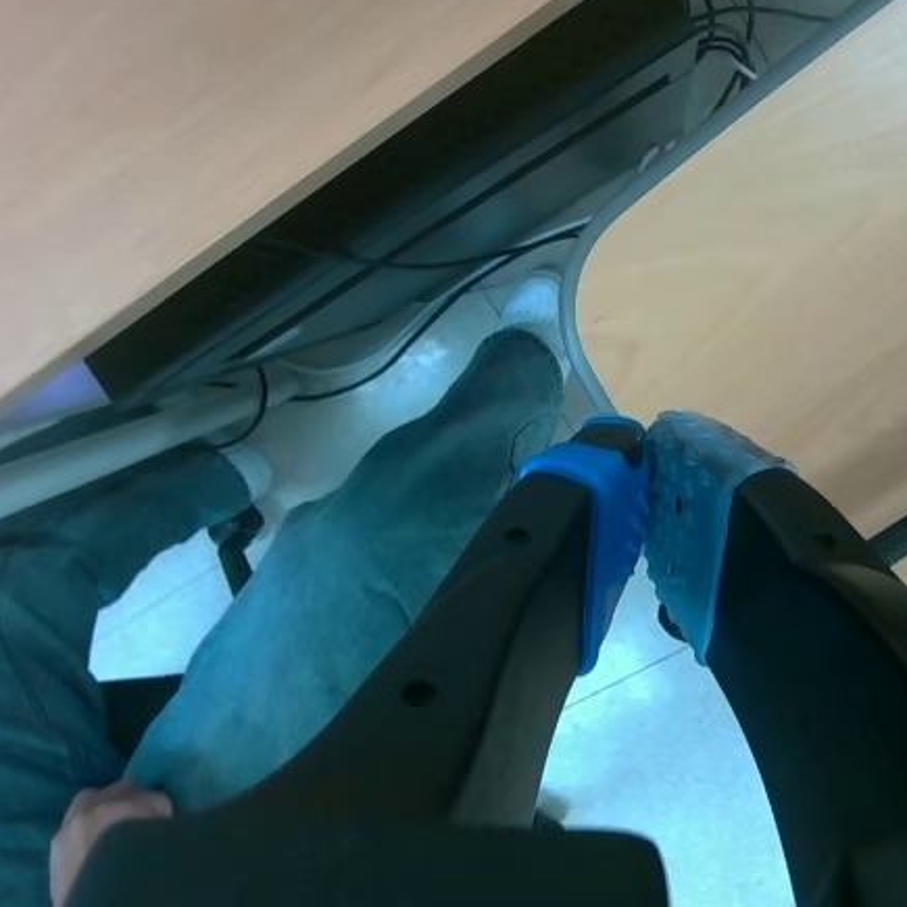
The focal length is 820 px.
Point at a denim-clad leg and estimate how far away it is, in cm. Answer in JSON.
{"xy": [353, 564], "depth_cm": 66.0}
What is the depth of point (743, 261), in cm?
33.9
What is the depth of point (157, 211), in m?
0.381
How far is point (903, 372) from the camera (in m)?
0.343
